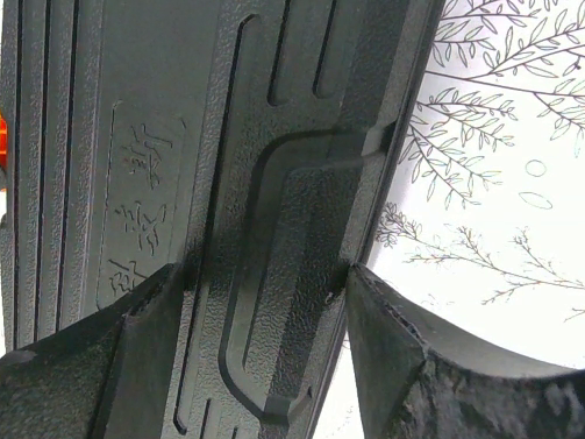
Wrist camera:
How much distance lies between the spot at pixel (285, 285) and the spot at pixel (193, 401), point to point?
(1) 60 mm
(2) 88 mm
1
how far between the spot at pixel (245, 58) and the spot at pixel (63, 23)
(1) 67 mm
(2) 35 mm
1
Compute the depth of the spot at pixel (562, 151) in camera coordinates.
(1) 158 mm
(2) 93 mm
1
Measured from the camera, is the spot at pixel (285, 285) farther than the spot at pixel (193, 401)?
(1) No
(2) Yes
1
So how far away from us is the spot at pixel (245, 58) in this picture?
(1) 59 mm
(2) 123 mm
2
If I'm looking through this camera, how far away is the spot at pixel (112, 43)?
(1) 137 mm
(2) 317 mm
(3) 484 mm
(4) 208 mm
1
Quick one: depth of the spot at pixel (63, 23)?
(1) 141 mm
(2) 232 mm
1
